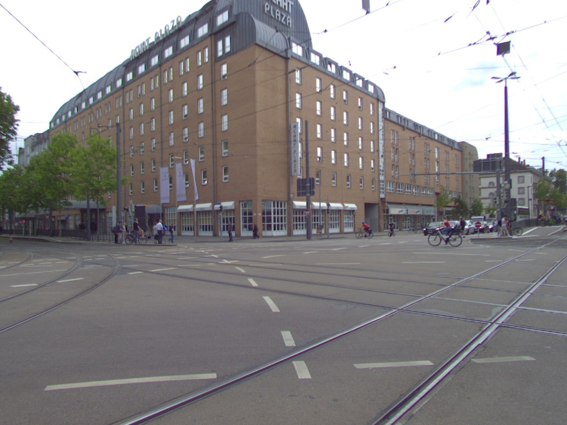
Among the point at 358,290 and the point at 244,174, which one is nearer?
the point at 358,290

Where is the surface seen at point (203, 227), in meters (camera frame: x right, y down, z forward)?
(-9.36, 1.68, 48.08)

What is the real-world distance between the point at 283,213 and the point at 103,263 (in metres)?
30.7

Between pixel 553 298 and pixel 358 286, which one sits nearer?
pixel 553 298

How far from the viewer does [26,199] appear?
5125 centimetres

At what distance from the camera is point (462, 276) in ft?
36.2

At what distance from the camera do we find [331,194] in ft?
176

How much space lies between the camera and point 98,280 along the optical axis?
440 inches

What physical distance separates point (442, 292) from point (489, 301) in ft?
3.48

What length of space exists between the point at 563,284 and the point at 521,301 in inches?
111

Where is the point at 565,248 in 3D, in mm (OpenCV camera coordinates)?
(13135, 1661, 20597)

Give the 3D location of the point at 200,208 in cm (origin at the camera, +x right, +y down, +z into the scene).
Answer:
(-966, -52, 4775)

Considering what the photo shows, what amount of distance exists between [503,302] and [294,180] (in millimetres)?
39667

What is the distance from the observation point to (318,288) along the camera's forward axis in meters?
9.46

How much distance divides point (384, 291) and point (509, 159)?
3707 centimetres

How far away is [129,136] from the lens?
61.7 metres

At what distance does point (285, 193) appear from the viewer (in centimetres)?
4582

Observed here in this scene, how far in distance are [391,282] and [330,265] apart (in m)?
4.16

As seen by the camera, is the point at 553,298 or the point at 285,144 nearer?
the point at 553,298

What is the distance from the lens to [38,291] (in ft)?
30.3

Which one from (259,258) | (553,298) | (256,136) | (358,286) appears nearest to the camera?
(553,298)

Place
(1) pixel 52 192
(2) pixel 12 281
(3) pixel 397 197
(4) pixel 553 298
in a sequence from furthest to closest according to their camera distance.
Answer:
(3) pixel 397 197 → (1) pixel 52 192 → (2) pixel 12 281 → (4) pixel 553 298

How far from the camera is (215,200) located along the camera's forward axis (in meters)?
46.4
